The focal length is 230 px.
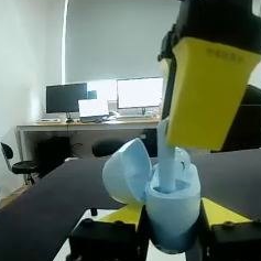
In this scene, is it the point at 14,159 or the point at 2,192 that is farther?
the point at 14,159

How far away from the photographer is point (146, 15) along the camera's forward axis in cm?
260.6

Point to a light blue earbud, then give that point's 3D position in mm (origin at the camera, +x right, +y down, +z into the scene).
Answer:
(168, 170), at (17, 18, 100)

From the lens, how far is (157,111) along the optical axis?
98.80 inches

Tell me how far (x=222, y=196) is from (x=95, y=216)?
0.229m

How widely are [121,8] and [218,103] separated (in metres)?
2.997

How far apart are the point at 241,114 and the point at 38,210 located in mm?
1413

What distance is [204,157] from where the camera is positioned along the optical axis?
2.227 feet

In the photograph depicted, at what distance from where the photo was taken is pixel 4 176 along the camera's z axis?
7.100 feet

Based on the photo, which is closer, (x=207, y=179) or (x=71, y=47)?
(x=207, y=179)

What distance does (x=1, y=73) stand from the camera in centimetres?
212.0

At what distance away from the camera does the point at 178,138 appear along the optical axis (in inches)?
3.10

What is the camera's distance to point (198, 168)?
570 mm

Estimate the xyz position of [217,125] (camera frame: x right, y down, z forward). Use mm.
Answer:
(29, -1, 74)

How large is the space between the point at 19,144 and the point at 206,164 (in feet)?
7.710

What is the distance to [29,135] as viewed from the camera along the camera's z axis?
8.404 ft

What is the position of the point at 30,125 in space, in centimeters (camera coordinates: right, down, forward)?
(-108.6, -3.1, 233.6)
